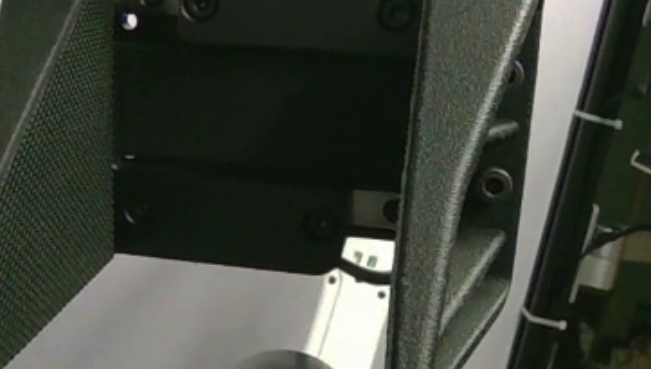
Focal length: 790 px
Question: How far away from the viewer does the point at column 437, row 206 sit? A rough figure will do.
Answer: 4 inches.

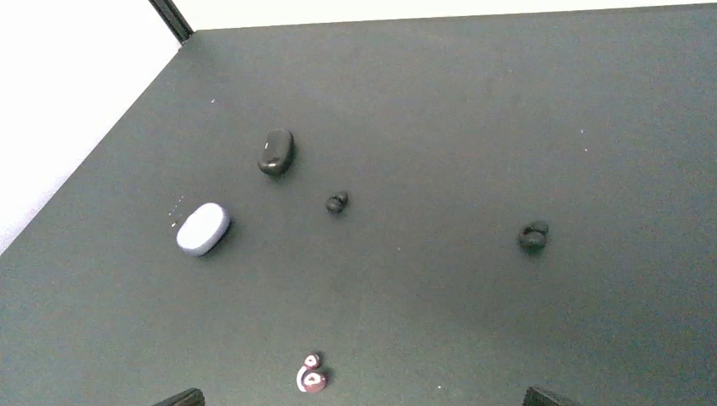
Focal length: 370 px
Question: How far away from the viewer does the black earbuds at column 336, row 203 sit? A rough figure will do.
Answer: 15 inches.

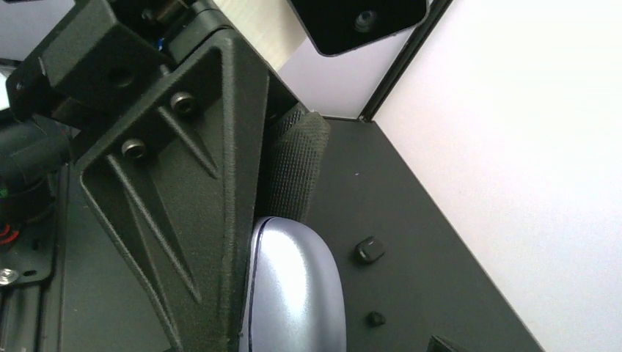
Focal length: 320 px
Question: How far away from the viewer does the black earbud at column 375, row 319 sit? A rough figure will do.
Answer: 18 inches.

